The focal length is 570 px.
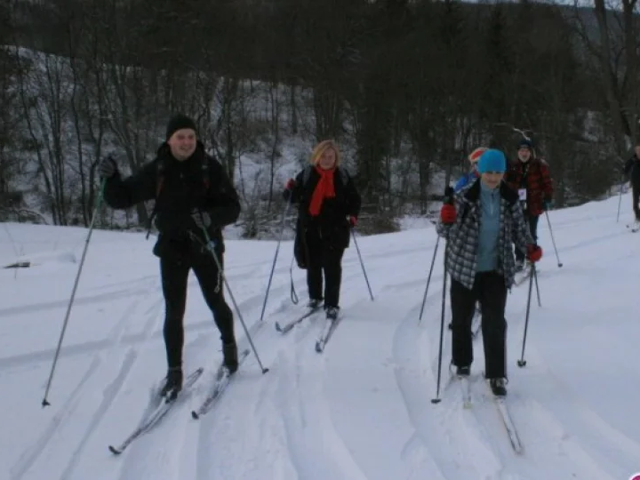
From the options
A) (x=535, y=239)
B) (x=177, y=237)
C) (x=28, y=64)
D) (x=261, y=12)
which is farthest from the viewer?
(x=261, y=12)

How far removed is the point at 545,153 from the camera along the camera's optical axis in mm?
34555

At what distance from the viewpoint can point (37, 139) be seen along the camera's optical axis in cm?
3134

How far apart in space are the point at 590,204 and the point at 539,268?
1062 centimetres

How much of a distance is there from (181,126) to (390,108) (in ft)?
105

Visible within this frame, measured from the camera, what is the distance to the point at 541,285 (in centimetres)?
770

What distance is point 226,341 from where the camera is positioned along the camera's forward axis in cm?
464

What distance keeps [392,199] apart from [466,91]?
28.9 ft

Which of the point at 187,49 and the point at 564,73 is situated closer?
the point at 187,49

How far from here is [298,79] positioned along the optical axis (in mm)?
35485

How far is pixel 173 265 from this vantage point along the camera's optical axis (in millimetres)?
4190

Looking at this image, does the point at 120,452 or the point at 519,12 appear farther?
the point at 519,12

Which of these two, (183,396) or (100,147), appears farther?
(100,147)

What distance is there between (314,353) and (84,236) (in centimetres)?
1240

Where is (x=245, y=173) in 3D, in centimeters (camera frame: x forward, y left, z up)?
(3429, 440, 394)

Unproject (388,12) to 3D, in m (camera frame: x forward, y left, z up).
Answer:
(35.68, -4.30, 14.15)

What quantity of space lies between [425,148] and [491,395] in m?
32.9

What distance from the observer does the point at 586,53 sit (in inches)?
1134

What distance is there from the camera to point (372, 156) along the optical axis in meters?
34.0

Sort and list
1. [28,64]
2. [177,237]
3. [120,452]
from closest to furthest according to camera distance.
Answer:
[120,452] < [177,237] < [28,64]

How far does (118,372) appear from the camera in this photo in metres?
4.76

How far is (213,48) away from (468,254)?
29.1m

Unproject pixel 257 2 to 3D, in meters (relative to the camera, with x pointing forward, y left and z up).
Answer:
(35.65, 3.87, 14.71)
